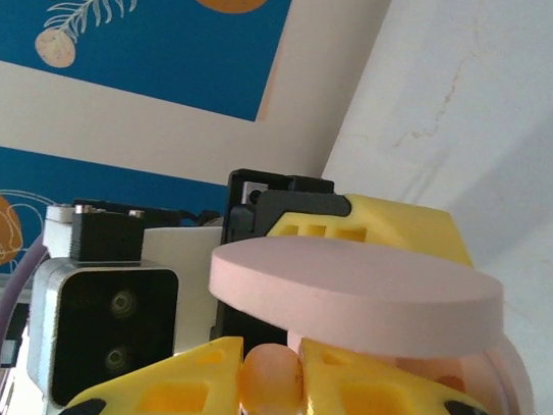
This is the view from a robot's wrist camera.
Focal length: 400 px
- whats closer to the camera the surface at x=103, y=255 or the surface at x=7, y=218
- the surface at x=103, y=255
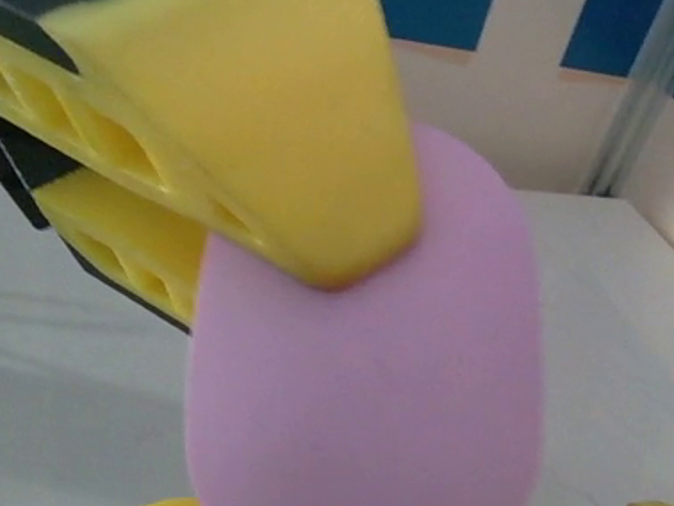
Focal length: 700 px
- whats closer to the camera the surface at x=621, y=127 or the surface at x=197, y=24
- the surface at x=197, y=24
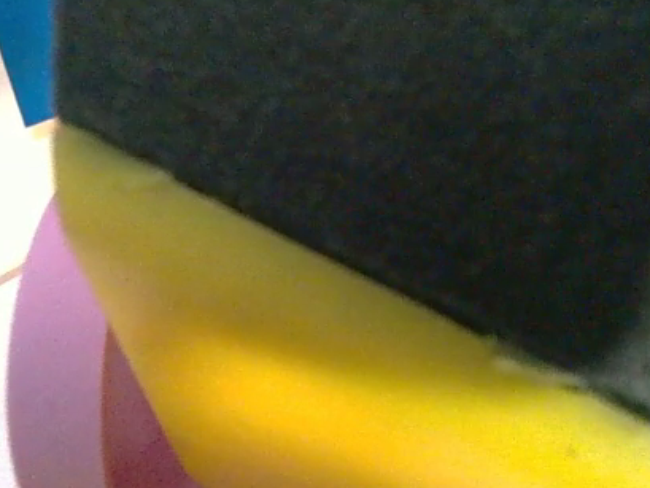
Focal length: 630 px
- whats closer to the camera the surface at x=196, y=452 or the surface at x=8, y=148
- the surface at x=196, y=452
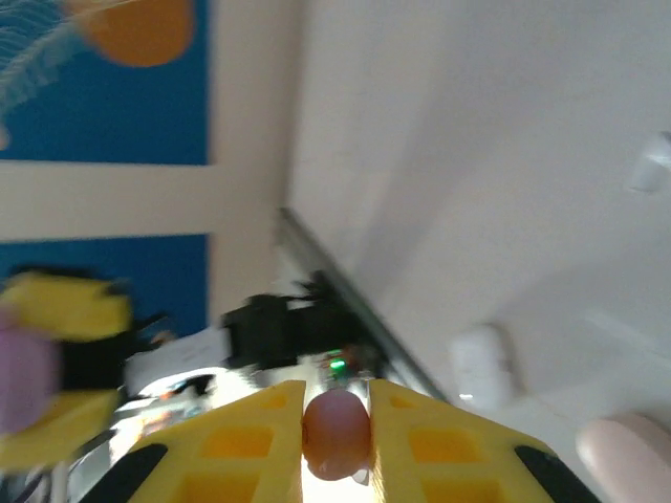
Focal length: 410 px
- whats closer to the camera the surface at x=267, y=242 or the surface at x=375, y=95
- the surface at x=375, y=95
